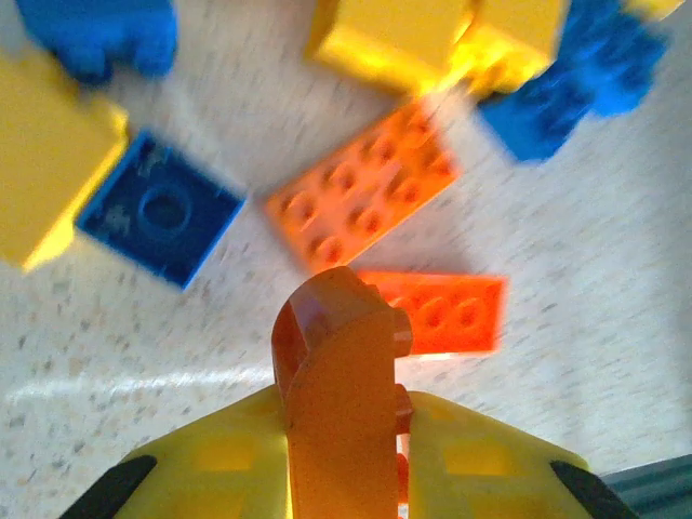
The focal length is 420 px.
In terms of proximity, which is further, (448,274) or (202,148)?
(448,274)

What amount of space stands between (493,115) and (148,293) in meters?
0.141

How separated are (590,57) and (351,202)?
0.371 feet

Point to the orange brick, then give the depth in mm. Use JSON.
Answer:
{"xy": [341, 357], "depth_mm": 67}

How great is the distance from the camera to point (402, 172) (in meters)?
0.139

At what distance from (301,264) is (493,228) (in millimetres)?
86

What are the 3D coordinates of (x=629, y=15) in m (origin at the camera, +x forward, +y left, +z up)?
(0.164, -0.112, 0.096)

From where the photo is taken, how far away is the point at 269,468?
61mm

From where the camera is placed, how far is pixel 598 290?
210mm

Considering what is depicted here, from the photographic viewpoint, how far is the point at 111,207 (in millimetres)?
108

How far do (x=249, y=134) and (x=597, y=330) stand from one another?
0.635 feet

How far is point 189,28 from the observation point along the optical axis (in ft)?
0.420

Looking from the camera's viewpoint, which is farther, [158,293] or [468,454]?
[158,293]

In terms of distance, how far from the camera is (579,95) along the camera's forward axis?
16.1 centimetres

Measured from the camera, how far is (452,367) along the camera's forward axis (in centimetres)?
18.3

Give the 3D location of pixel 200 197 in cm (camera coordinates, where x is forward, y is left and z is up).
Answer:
(11.6, 4.0, 1.7)

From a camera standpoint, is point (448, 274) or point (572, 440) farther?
point (572, 440)

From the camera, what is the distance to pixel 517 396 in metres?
0.200
